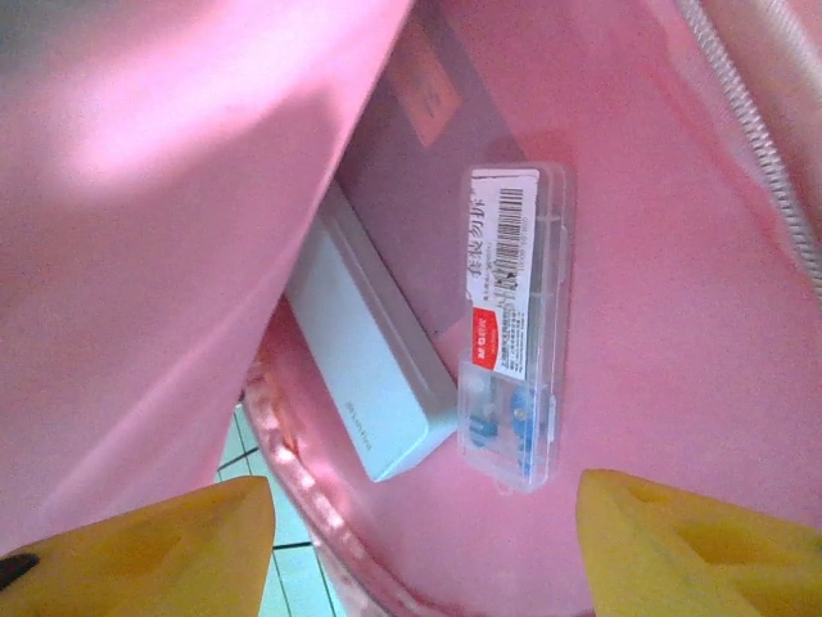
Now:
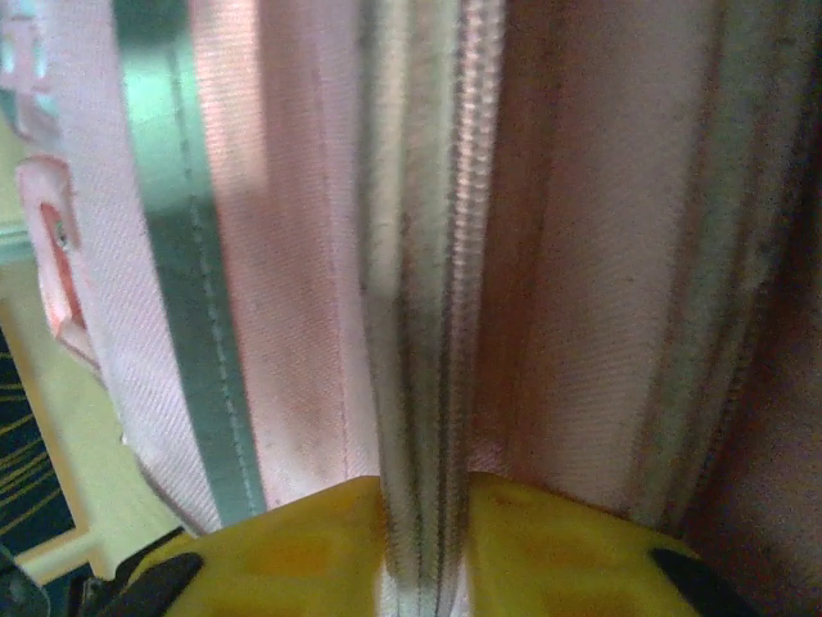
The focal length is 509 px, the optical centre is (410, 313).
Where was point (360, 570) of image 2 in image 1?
on the gripper
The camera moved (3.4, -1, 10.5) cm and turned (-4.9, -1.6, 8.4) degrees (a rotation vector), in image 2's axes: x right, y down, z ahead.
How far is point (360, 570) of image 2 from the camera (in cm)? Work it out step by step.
Same point in image 1: it moves with the camera, so can't triangulate
Estimated depth ≈ 6.2 cm
